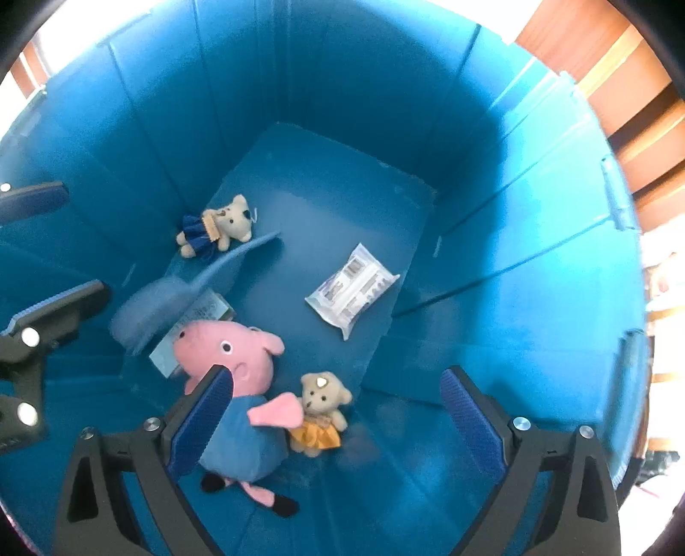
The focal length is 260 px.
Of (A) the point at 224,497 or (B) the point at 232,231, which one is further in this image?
(B) the point at 232,231

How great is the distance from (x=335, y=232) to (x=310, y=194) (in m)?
0.07

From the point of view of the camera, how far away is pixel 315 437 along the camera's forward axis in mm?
251

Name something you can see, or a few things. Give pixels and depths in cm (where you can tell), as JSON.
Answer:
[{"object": "blue brush", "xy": [171, 294]}, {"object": "white packet", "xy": [351, 293]}, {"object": "deep blue bin", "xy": [513, 213]}, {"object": "yellow dress", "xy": [318, 434], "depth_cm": 25.4}, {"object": "blue dress", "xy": [218, 226], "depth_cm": 30.1}, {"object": "blue shirt", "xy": [248, 440], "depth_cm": 20.7}]

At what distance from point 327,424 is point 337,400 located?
0.03m

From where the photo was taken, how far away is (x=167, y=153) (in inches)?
8.26

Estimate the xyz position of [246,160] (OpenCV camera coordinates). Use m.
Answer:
(-0.141, -0.198, 0.351)

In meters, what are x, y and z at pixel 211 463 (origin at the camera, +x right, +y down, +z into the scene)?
(-0.122, 0.167, 0.190)

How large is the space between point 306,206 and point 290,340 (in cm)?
17.8

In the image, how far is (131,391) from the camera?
247 millimetres

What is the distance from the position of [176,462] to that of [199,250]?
0.972 ft

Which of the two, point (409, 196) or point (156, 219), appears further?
point (409, 196)

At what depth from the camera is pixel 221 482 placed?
20.3cm

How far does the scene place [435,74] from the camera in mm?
211

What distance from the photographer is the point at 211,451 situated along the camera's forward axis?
0.631 ft

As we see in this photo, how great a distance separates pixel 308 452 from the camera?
0.26 meters

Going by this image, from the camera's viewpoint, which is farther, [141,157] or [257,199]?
[257,199]

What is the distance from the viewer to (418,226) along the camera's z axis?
355mm
